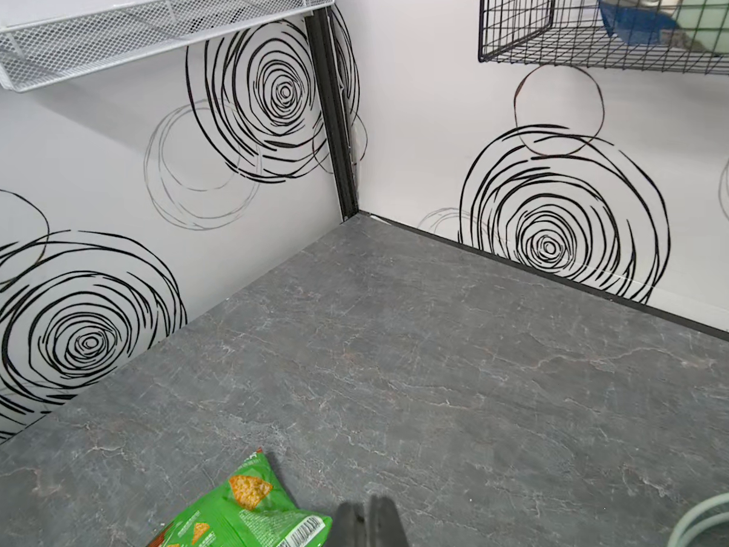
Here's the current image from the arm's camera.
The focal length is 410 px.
Along the camera's viewing axis, the spot at (x=377, y=369) is 51.8 cm out.
Comparing the spot at (x=657, y=452) and the spot at (x=152, y=372), the smaller distance from the camera belongs to the spot at (x=657, y=452).
The estimated distance from the spot at (x=377, y=369) to the spot at (x=134, y=22) is 50.9 cm.
The camera sees the spot at (x=227, y=452) at a depth of 45.4 cm.
Of the pair the spot at (x=536, y=155) and the spot at (x=134, y=22), the one farther out is the spot at (x=536, y=155).
In this image, the depth of the spot at (x=335, y=389) is roughly 50.2 cm.
The real-world distance between the spot at (x=335, y=389) and the spot at (x=227, y=452) is approximately 13.9 cm.
